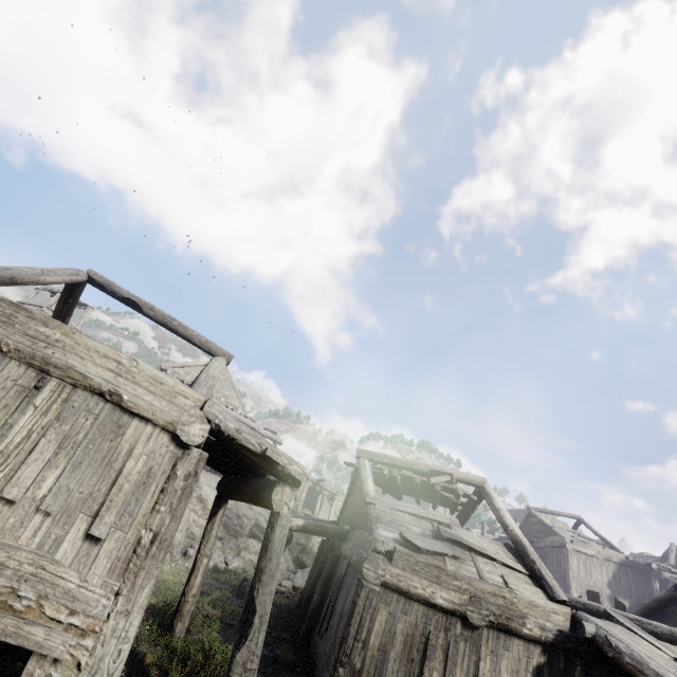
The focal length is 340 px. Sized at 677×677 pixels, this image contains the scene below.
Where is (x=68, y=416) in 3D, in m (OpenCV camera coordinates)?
(-4.16, 1.20, 5.21)

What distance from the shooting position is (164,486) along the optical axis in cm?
552

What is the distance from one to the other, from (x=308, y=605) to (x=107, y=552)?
10735mm

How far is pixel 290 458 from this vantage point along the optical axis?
6.82 meters

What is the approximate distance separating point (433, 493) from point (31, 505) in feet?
41.2

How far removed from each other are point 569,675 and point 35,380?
474 inches

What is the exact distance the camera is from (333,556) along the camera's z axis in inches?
464

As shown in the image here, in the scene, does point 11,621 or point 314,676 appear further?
point 314,676

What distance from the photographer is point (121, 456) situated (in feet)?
17.7

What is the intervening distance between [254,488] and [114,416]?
3358 millimetres

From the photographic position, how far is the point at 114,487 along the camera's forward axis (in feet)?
16.9

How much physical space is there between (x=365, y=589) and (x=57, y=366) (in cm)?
754

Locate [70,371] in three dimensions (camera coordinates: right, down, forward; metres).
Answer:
(-4.25, 0.53, 5.37)

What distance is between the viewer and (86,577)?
4680 millimetres

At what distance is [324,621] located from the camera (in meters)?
9.92

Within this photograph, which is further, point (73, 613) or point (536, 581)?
point (536, 581)

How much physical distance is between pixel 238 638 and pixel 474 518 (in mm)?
58030

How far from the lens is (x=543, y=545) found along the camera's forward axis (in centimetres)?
3089

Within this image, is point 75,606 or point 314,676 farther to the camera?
point 314,676

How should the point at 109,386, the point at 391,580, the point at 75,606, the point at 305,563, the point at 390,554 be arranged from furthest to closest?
the point at 305,563 → the point at 390,554 → the point at 391,580 → the point at 109,386 → the point at 75,606

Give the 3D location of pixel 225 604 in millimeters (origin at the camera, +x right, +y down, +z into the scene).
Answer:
(-4264, 10070, 12812)

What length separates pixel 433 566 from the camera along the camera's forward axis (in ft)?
26.6

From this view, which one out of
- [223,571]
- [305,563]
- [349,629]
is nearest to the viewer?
[349,629]
